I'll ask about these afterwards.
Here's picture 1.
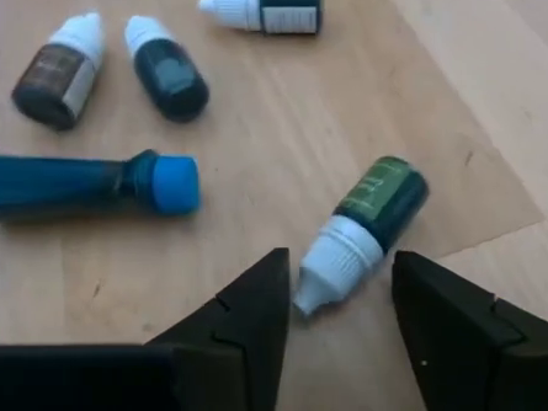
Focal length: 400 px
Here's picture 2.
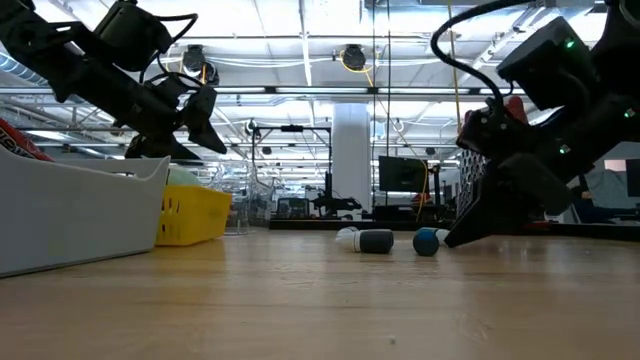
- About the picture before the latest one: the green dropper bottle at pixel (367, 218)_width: 1.7 centimetres.
